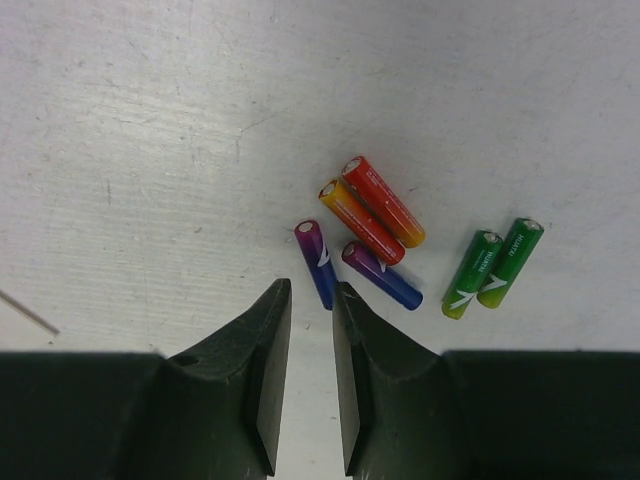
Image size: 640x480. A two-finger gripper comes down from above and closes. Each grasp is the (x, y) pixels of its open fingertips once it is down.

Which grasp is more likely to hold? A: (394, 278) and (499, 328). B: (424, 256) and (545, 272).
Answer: B

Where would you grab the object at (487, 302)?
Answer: [[437, 258], [530, 274]]

